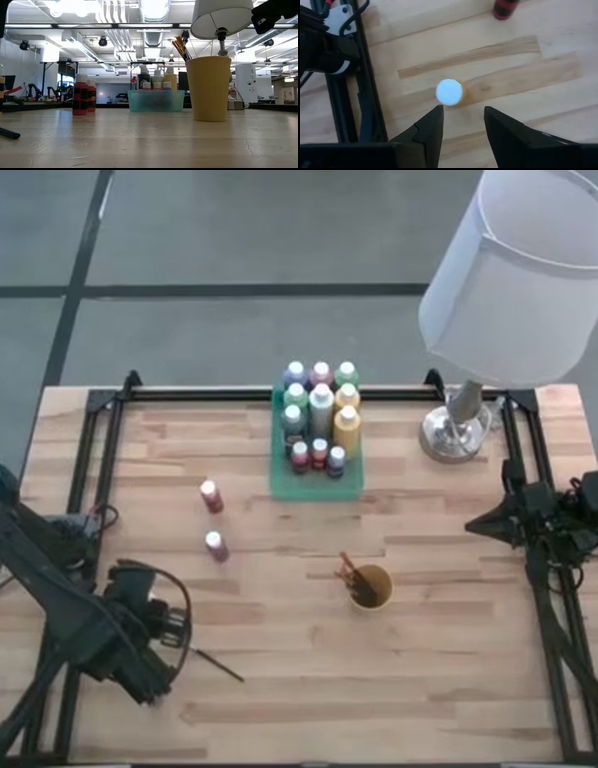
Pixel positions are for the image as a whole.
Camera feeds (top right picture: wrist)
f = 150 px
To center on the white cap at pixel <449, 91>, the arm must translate left.
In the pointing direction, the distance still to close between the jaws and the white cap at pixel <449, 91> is 45 millimetres.
